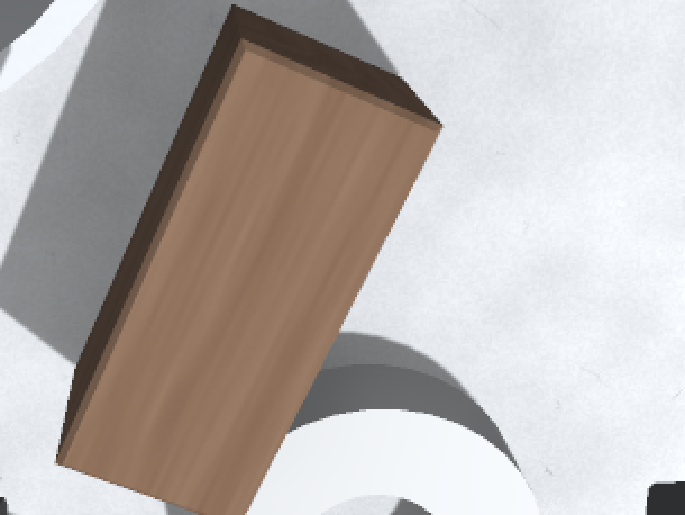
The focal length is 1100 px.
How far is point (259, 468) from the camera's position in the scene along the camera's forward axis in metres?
0.194

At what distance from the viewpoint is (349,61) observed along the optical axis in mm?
198

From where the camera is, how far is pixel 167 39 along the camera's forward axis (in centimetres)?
20.2

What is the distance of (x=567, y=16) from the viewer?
8.31 inches

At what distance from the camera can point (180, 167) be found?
0.586 feet

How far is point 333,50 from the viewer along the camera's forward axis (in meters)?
0.202

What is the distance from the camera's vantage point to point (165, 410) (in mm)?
188

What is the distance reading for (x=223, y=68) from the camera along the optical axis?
17.4 centimetres
